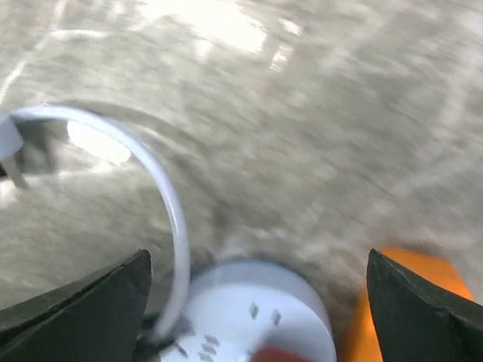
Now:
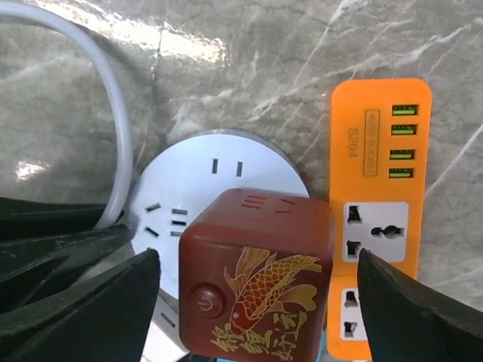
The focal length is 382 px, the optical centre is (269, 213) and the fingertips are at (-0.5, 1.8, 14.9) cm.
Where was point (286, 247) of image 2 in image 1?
out of view
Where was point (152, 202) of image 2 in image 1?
[190, 327]
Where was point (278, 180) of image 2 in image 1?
[311, 336]
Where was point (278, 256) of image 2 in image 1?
out of view
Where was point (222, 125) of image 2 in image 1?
[269, 258]
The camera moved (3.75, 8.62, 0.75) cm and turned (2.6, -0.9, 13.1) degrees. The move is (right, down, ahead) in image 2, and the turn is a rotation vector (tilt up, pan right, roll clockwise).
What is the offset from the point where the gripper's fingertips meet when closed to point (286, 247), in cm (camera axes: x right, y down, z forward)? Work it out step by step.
Same point in image 1: out of view, so can't triangulate
Estimated depth ≈ 13.2 cm
Right of the camera = (x - centre x) * depth / focal length = (286 - 269) * 13.2 / 382 = 0.6 cm
Down from the camera = (y - centre y) * depth / focal length = (247 - 213) * 13.2 / 382 = 1.2 cm
From the fingertips = (right, down, depth) - fingertips = (0.6, 1.2, 13.2) - (-0.5, 1.8, 14.9) = (1.1, -0.6, -1.7) cm
Would closing now pinch that exact spot? maybe
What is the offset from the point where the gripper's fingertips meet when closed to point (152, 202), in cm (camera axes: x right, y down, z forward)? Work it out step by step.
Same point in image 1: (190, 327)
Lens distortion: small
Corrected for the turn = (190, 327) rotated by (-2.6, 0.9, -13.1) degrees = (225, 360)
Shift in y = 360 - 202 = 158 px
Pixels from centre = 360 - 213 = 147 px
Depth = (focal length * move down - pixels from centre * move ahead) / shift = (382 * 8.62 - 147 * 0.75) / 158 = (3292.84 - 110.25) / 158 = 3182.59 / 158 = 20.1 cm
Right of the camera = (x - centre x) * depth / focal length = (152 - 269) * 20.1 / 382 = -6.2 cm
Down from the camera = (y - centre y) * depth / focal length = (202 - 213) * 20.1 / 382 = -0.6 cm
From the fingertips = (right, down, depth) - fingertips = (-6.2, -0.6, 20.1) - (-0.5, 1.8, 14.9) = (-5.7, -2.4, 5.2) cm
Would closing now pinch that exact spot? no
